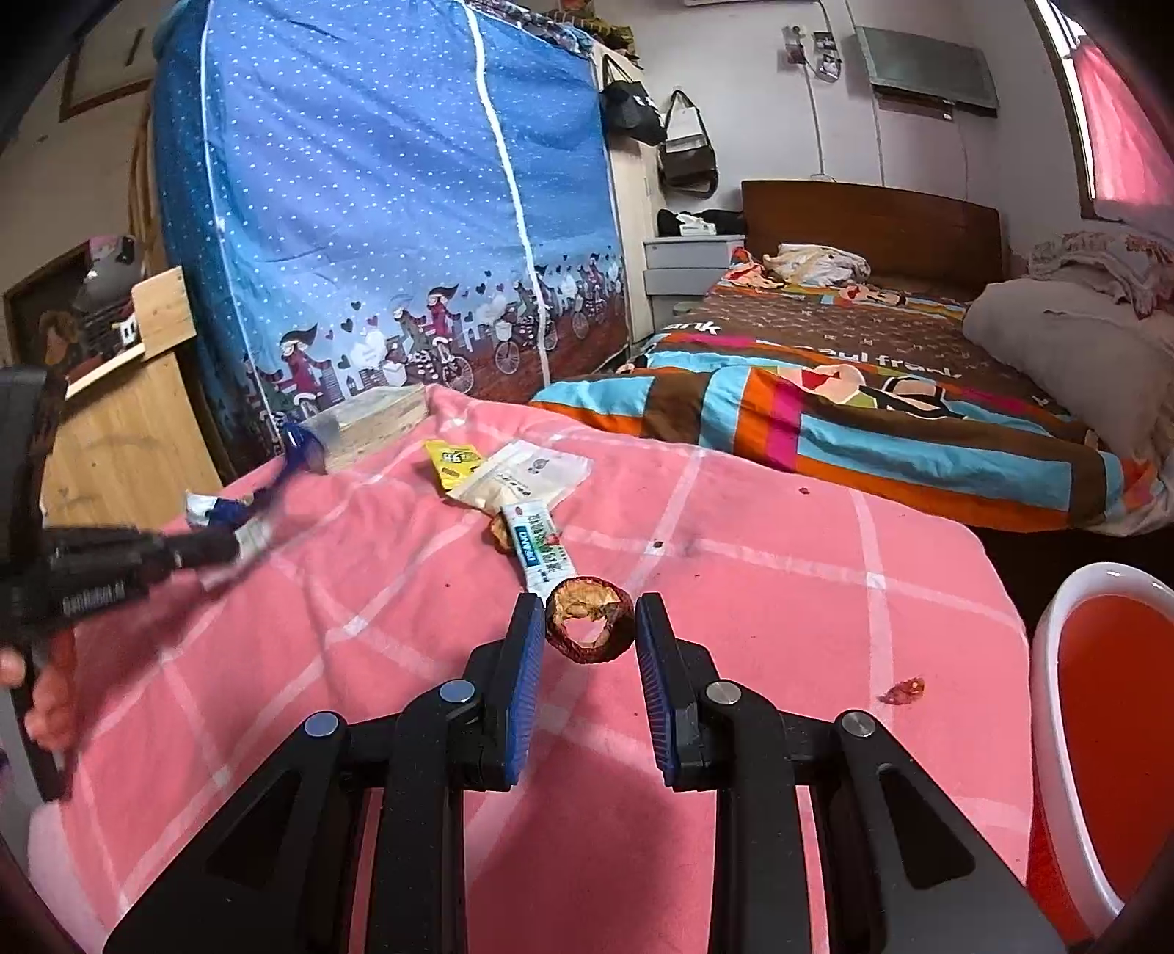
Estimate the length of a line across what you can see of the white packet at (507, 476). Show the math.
Actual size ≈ 7.8 cm
Endpoints: (459, 482), (589, 468)
Size in pixels = √((589 - 459)² + (482 - 468)²) = 131 px
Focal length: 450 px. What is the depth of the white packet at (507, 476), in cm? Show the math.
Distance from the camera = focal length × actual size / size in pixels = 450 × 7.8 / 131 = 26.8 cm
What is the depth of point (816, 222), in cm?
170.0
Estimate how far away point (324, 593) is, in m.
0.197
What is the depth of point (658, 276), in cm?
193.5
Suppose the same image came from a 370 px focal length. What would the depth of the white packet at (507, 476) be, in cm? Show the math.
Distance from the camera = focal length × actual size / size in pixels = 370 × 7.8 / 131 = 22.0 cm
